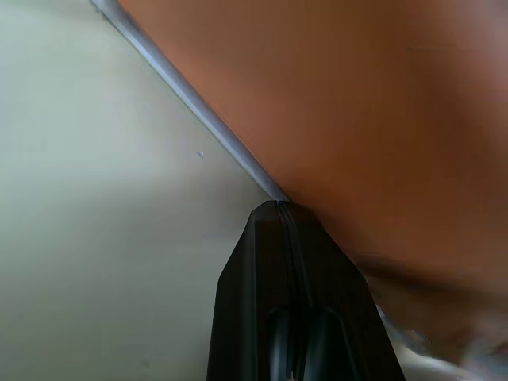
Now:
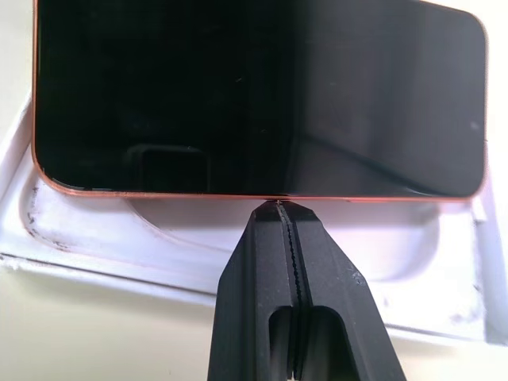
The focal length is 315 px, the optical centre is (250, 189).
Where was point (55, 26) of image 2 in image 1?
out of view
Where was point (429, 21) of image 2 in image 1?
out of view
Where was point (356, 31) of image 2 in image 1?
out of view
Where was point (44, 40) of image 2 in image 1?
out of view
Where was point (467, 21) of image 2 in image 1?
out of view
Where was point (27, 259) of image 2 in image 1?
out of view
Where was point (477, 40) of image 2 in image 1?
out of view
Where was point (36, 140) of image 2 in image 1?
out of view
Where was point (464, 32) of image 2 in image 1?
out of view
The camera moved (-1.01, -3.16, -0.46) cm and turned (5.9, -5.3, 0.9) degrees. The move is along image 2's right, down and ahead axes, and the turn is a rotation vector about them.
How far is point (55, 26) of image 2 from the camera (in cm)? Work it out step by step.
Match in image 1: out of view, so can't triangulate
Depth ≈ 8.7 cm
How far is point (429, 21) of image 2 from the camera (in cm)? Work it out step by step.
Match in image 1: out of view, so can't triangulate
Depth ≈ 11.1 cm
